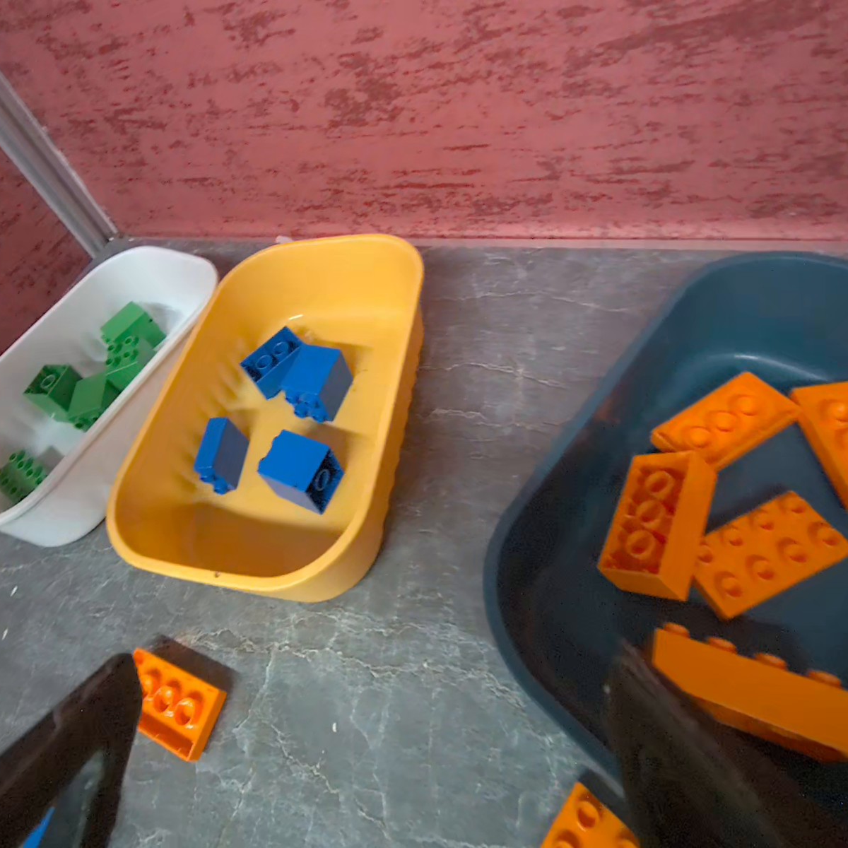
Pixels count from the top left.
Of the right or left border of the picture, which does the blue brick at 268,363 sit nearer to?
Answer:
left
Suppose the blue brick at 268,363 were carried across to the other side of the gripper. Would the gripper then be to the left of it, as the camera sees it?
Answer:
yes
